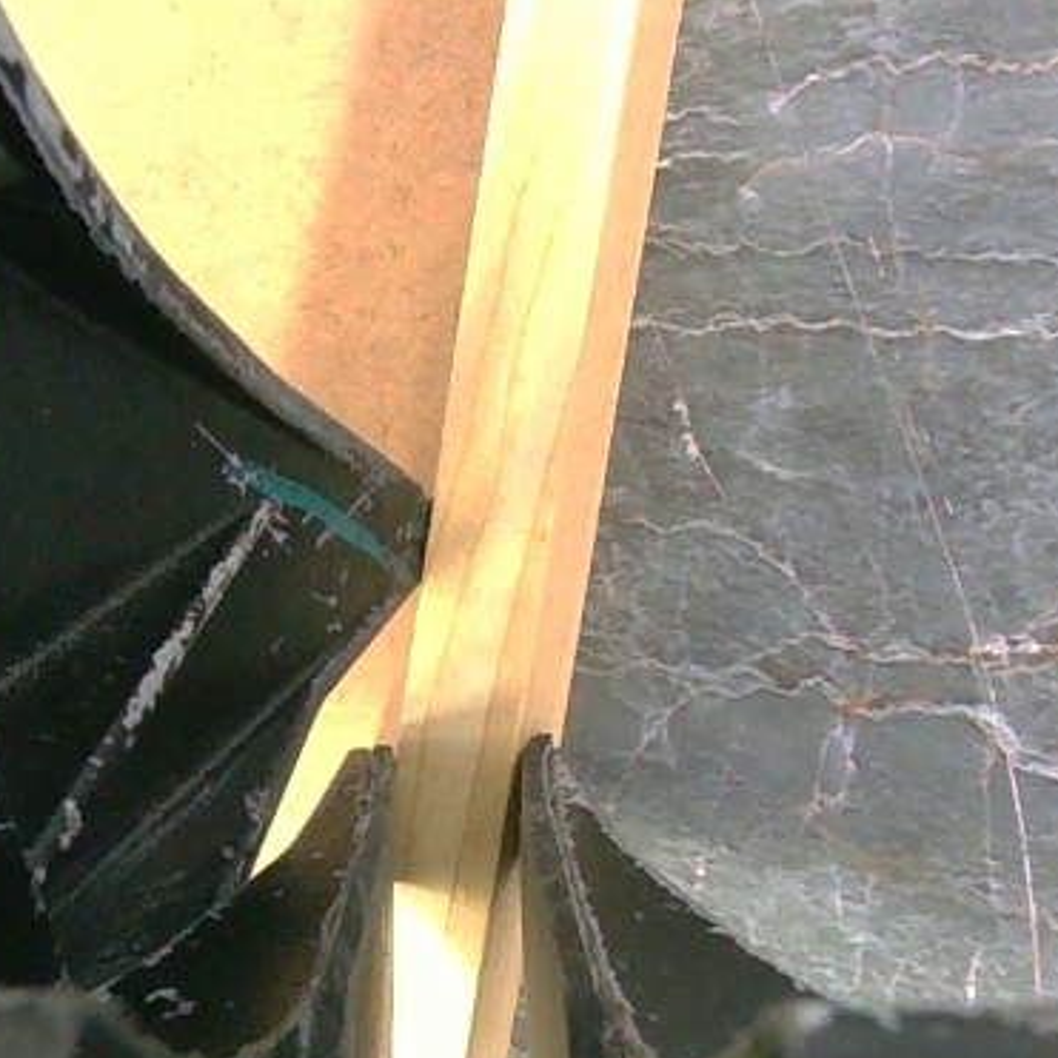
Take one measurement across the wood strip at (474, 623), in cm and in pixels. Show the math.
Actual size: about 1.9 cm
Endpoints: (417, 615), (575, 638)
Size in pixels = sqrt((575 - 417)^2 + (638 - 615)^2) = 160 px
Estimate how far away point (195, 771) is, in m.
0.11
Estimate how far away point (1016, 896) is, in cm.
13.4
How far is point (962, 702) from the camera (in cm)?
13.5
